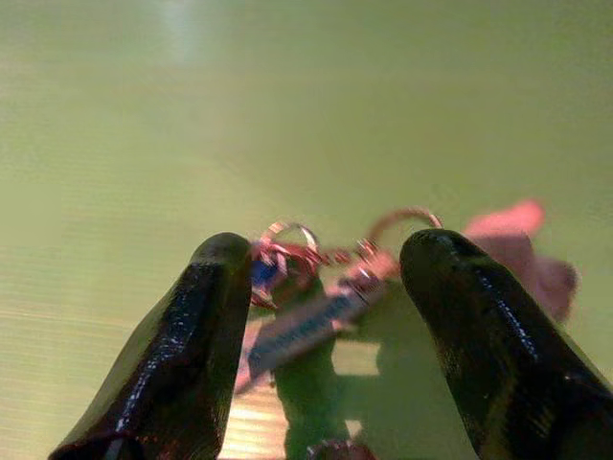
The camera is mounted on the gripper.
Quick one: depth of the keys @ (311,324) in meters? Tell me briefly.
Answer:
0.112 m, roughly.
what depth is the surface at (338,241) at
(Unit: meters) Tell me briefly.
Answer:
About 0.130 m.
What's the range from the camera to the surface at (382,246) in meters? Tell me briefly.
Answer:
Close to 0.128 m.
